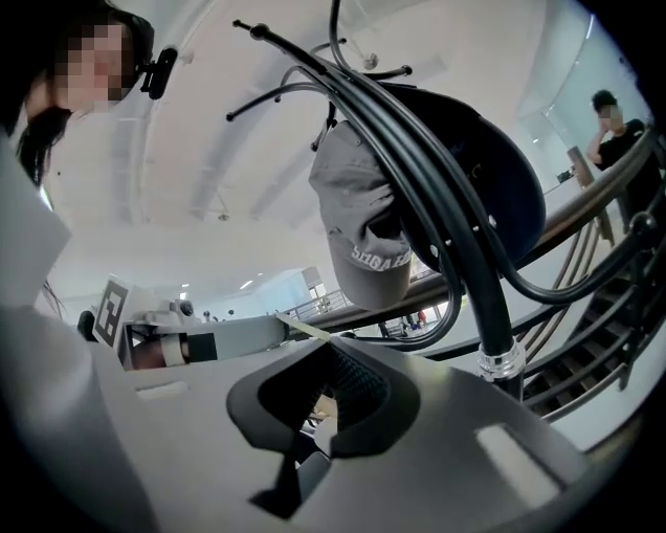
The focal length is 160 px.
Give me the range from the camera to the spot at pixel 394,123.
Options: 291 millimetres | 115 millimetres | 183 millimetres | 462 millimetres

115 millimetres

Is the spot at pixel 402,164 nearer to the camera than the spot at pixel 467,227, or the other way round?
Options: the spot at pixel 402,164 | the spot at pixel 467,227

the spot at pixel 467,227

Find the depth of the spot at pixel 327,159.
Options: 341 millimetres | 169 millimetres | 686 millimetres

169 millimetres

